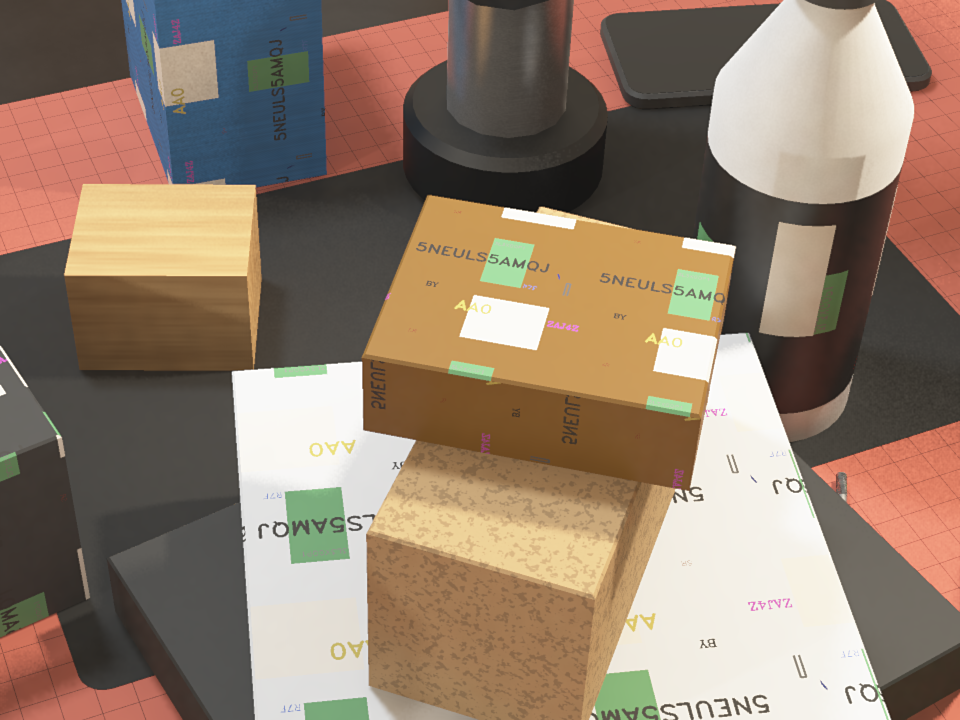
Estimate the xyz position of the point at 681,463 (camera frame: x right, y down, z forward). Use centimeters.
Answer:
(5.2, 2.7, 47.8)

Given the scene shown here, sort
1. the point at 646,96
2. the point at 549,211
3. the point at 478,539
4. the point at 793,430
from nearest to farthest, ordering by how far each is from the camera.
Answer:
the point at 478,539
the point at 549,211
the point at 793,430
the point at 646,96

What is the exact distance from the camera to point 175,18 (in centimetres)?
70.3

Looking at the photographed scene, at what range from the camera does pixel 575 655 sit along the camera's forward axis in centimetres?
47.6

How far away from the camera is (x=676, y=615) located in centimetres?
53.9

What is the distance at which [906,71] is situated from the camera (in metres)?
0.833

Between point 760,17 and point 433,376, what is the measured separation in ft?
1.450

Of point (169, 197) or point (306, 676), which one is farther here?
point (169, 197)

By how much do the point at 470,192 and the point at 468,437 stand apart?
268 millimetres

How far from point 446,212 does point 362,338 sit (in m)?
0.189

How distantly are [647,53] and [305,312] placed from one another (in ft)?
0.734

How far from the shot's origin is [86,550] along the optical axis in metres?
0.624

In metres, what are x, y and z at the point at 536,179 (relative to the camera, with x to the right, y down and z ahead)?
(0.023, -0.072, 0.737)

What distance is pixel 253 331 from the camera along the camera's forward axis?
2.260 feet

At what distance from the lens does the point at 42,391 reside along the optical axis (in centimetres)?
67.9

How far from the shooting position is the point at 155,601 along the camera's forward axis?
0.573 metres

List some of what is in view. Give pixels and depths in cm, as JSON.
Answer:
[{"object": "box", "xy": [549, 341], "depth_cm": 48.4}]

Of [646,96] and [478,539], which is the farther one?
[646,96]
